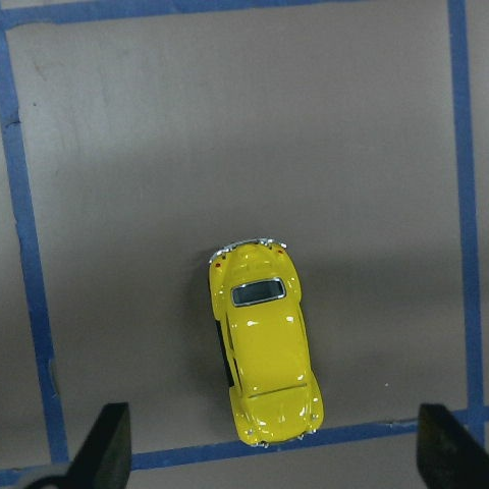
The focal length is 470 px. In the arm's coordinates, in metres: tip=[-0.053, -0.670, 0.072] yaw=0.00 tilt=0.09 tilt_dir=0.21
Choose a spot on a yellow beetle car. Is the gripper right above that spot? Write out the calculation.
Yellow beetle car: at (264, 345)
Going straight down, the gripper lands at: (247, 352)
Error right in the picture: about 0.008 m
Error up in the picture: about 0.002 m
Picture right, in the arm's axes = (cos(yaw), sin(yaw)) = (cos(0.00), sin(0.00)) = (1.000, 0.000)
Picture up, in the arm's axes = (-sin(yaw), cos(yaw)) = (0.000, 1.000)
Move = error right * picture right + error up * picture up = 0.008 * (1.000, 0.000) + 0.002 * (0.000, 1.000) = (0.008, 0.002) m
Target = tip + move = (-0.053, -0.670) + (0.008, 0.002) = (-0.045, -0.668) m
Length of the move = sqrt(0.008^2 + 0.002^2) = 0.008 m
Lined up (within 0.02 m)? 0.008 < 0.02, so yes
